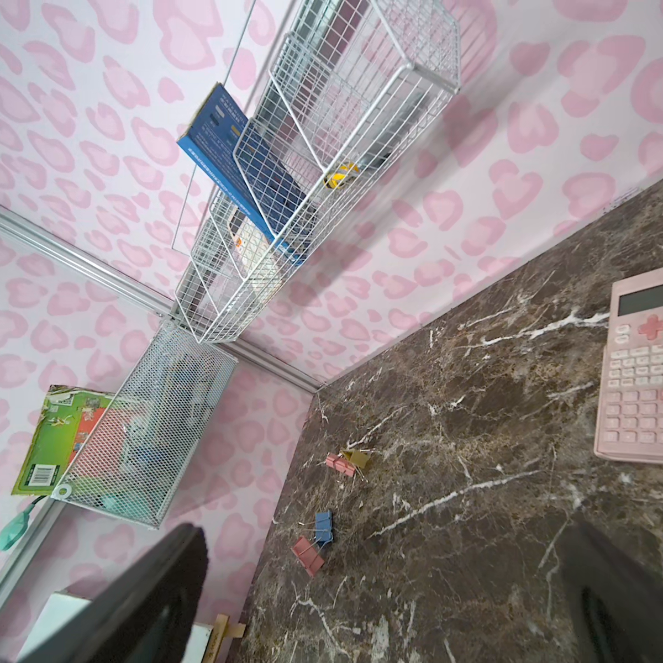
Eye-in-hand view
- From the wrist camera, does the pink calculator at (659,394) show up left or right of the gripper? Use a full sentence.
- To bring the tool in line with the pink calculator at (659,394), nudge it right.
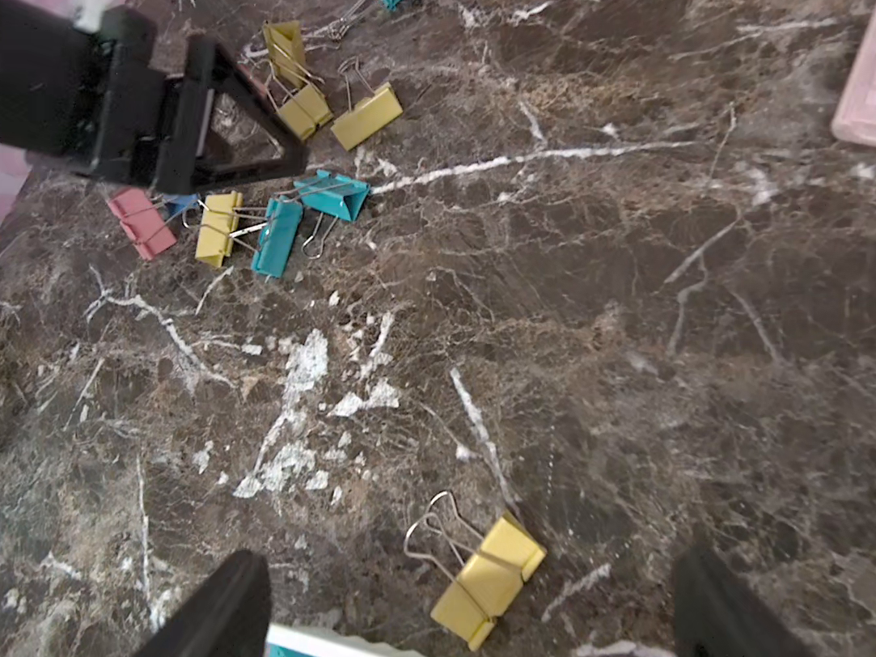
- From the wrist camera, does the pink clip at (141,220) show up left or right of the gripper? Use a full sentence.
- To bring the tool in line with the pink clip at (141,220), nudge it left.
